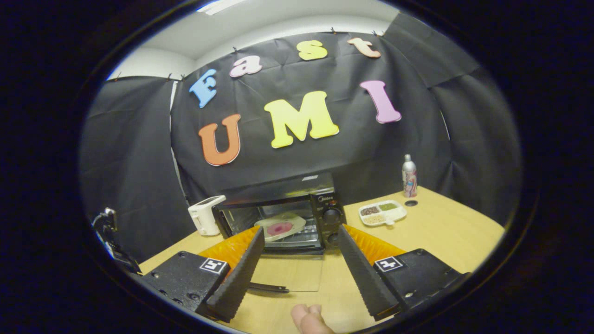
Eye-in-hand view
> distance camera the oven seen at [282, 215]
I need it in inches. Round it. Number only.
20
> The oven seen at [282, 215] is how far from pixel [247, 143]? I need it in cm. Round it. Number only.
50
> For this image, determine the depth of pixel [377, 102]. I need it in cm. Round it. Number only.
66
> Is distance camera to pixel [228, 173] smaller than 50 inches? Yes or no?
yes
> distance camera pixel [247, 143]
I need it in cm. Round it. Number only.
78
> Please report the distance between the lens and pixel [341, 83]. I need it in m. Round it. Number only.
0.69
